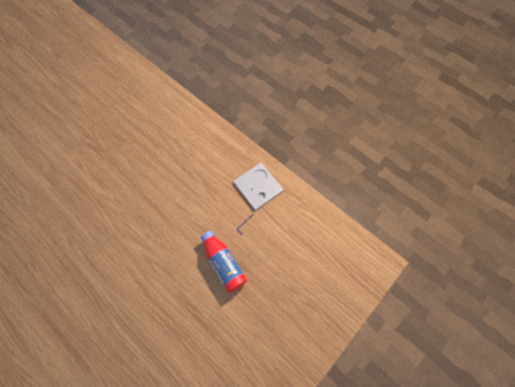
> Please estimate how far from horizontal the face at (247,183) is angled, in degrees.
Roughly 1 degree
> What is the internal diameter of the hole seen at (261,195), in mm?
Roughly 18 mm
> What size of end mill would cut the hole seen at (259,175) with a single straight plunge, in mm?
Roughly 35 mm
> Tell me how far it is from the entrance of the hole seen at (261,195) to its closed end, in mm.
Roughly 9 mm
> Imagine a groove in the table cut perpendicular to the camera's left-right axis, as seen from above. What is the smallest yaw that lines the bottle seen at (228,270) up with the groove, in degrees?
Roughly 29 degrees
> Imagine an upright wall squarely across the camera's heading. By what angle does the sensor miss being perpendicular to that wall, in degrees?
Roughly 22 degrees
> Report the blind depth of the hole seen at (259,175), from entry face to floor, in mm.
Roughly 4 mm
